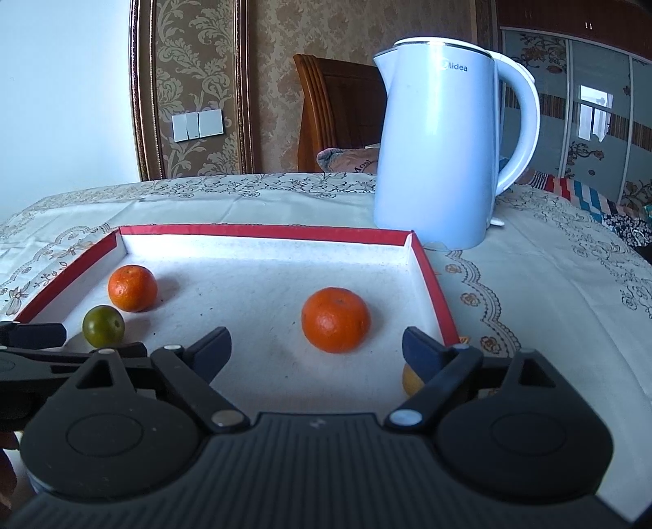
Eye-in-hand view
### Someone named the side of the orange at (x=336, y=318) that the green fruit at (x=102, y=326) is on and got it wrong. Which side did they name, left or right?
right

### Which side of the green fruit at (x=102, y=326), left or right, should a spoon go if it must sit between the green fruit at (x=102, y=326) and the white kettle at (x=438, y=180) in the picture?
right

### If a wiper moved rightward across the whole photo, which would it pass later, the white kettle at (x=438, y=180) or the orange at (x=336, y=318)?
the white kettle

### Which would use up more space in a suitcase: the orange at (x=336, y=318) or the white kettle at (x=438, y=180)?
the white kettle

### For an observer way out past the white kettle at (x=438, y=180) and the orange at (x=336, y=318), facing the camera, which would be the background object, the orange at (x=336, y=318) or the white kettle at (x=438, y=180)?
the orange

